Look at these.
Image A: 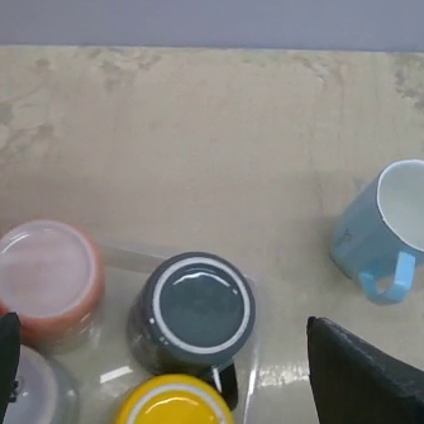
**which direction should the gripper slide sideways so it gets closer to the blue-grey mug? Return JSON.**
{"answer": "right"}

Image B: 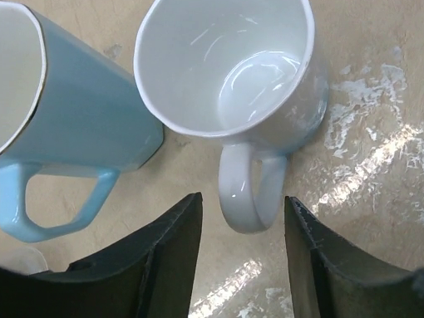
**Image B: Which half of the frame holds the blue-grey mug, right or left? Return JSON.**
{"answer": "left"}

